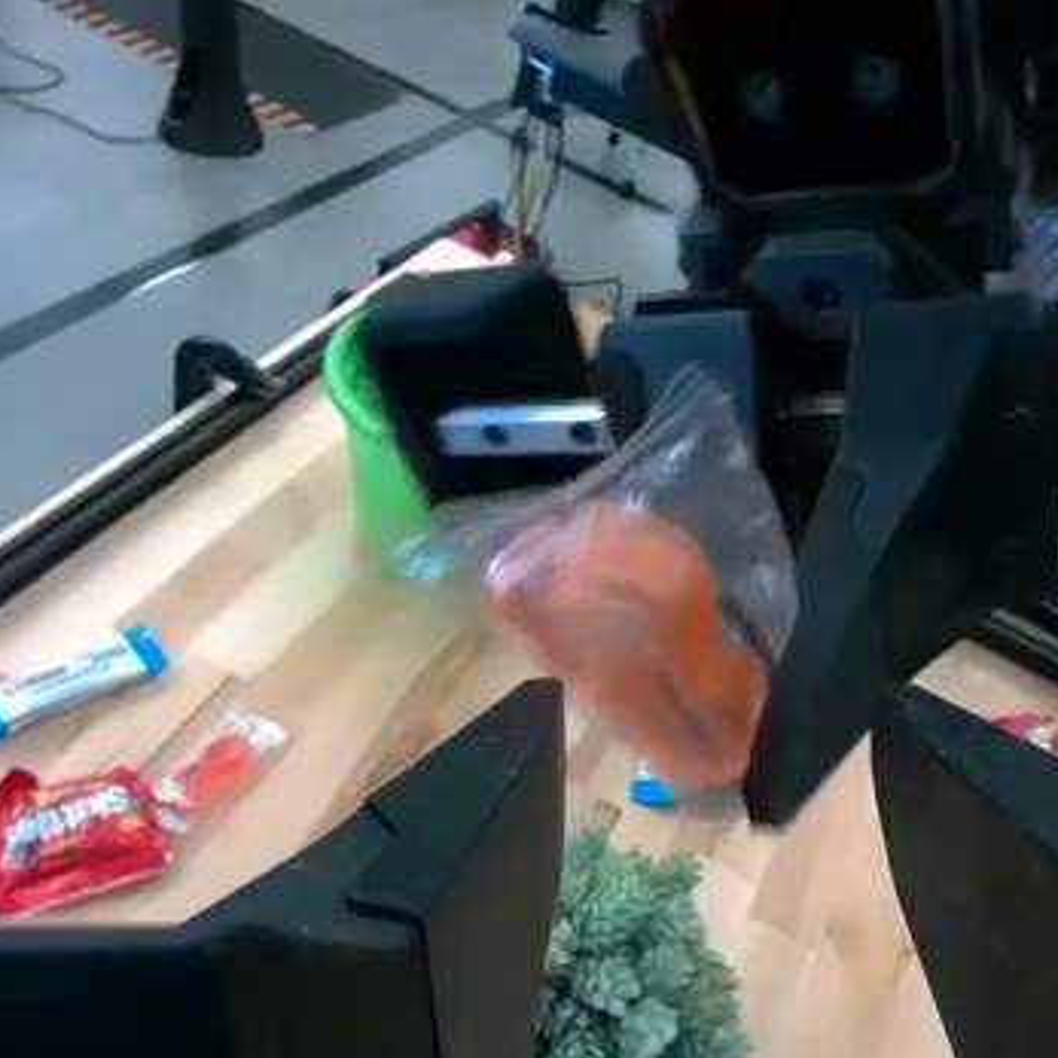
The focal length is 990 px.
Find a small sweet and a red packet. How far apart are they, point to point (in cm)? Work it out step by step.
Small sweet: pixel (10, 705), depth ≈ 49.6 cm
Red packet: pixel (71, 843), depth ≈ 45.6 cm
Gap across the image ≈ 7.9 cm
Depth gap = 49.6 − 45.6 = 4.0 cm
Straight-line distance = √(gap across the image² + depth gap²) = √(7.9² + 4.0²) = 8.9 cm
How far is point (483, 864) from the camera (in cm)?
6.9
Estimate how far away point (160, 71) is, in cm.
276.2
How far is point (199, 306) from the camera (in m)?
2.128
